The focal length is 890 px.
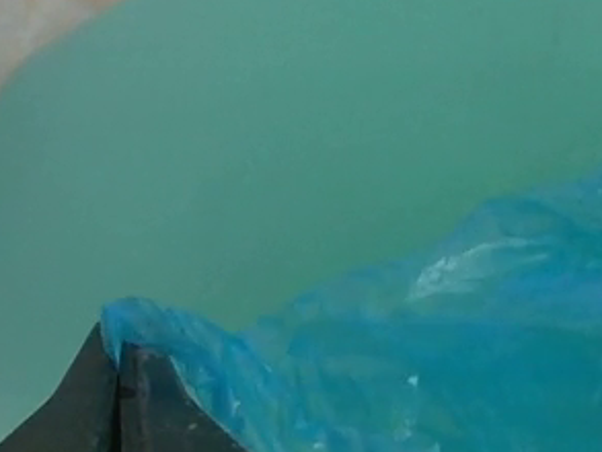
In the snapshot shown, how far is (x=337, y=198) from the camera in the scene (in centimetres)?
18.5

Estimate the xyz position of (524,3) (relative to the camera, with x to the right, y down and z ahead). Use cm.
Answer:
(3.8, -3.9, 16.7)

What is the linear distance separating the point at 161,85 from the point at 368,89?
75 millimetres

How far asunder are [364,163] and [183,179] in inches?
2.18

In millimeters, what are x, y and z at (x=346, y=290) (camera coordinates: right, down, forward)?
(8, 13, 180)

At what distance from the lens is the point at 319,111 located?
0.639ft

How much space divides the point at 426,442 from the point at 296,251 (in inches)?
1.78

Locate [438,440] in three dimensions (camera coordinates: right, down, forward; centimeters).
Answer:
(2.6, 4.2, 18.3)

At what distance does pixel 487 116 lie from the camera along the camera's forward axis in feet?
0.551

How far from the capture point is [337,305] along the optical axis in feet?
0.588

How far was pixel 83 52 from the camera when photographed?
11.19 inches

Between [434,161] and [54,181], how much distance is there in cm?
13.4

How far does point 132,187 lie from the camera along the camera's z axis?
23.5cm

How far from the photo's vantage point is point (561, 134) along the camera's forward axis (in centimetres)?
15.9

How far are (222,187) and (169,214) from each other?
0.73 inches

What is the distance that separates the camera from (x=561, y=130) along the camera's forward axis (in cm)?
15.9

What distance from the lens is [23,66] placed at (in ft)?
1.050
